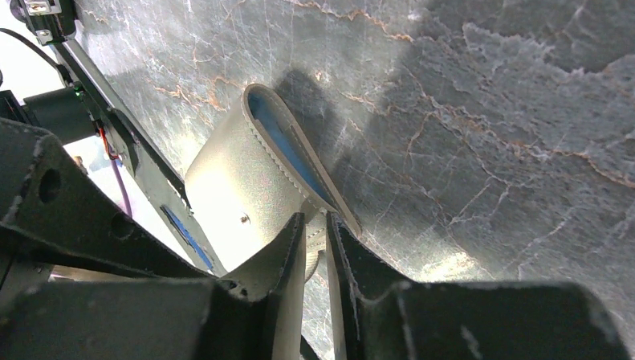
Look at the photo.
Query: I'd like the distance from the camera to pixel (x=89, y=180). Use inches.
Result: That's 3.7 inches.
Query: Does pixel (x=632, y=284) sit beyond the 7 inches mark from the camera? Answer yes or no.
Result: no
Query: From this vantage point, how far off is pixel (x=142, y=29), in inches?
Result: Depth: 9.1 inches.
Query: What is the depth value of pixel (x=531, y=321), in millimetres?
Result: It's about 31 millimetres away.
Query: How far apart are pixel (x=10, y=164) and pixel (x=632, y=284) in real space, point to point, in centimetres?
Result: It's about 13.9 centimetres.
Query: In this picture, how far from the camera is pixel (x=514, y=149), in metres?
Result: About 0.088 metres from the camera.
